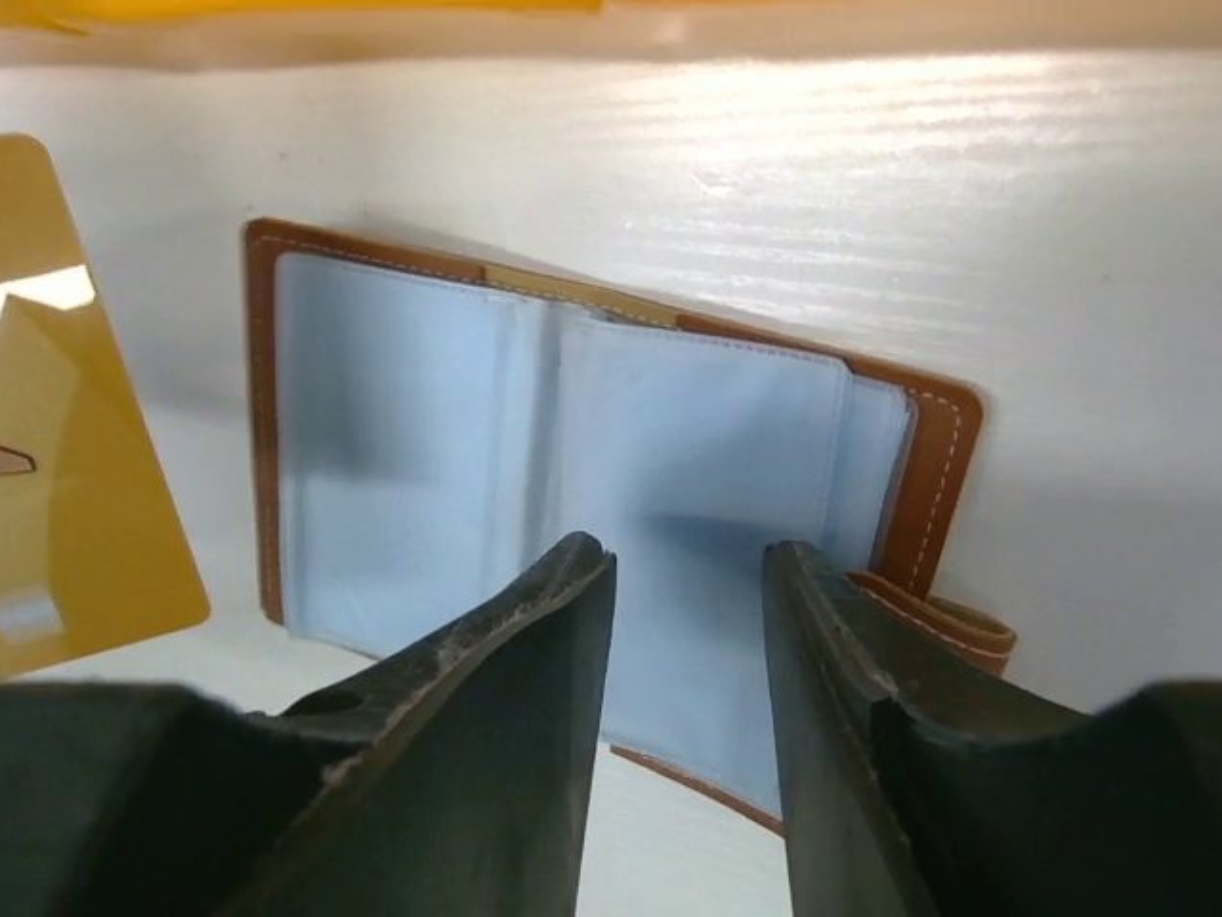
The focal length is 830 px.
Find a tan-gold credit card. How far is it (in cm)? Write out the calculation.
Position in the image: (44, 562)
Endpoints: (51, 169), (51, 663)
Size in pixels = 663 - 169 = 494 px
Real size ≈ 8.4 cm
Depth = focal length * real size / size in pixels = 830 * 8.4 / 494 = 14.1 cm
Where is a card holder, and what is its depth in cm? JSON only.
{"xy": [493, 411], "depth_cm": 17.7}
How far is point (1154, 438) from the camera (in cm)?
13.4
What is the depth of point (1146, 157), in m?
0.124
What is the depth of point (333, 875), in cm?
4.9
